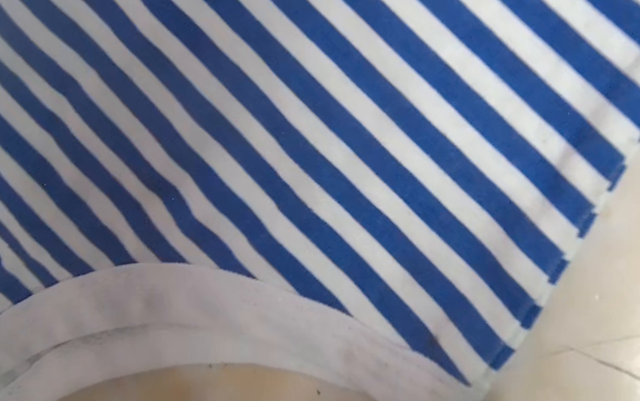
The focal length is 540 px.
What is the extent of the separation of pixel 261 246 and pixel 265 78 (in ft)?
0.110

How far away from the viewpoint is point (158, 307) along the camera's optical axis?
0.430 feet

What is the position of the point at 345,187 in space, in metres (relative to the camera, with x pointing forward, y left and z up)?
(0.111, -0.006, 0.003)

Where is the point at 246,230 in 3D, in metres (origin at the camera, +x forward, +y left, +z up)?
(0.120, 0.015, -0.006)

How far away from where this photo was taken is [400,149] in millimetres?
106

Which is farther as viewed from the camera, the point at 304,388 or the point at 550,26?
the point at 304,388

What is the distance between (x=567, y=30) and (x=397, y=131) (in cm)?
3.6

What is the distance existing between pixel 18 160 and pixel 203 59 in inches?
2.15

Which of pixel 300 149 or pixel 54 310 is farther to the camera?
pixel 54 310

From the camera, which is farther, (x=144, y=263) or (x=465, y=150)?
(x=144, y=263)

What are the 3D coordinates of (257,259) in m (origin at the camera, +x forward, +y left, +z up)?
(0.120, 0.013, -0.012)

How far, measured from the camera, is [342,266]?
114 millimetres

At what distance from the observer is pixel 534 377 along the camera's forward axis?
0.342ft

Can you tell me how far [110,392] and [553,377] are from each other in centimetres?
10.3

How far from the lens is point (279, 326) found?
0.397 feet

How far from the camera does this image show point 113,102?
0.126 m

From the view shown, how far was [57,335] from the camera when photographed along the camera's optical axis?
0.467 feet

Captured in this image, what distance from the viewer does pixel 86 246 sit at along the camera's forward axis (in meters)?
0.135

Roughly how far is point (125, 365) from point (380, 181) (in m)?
0.076

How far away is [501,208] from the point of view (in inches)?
3.99
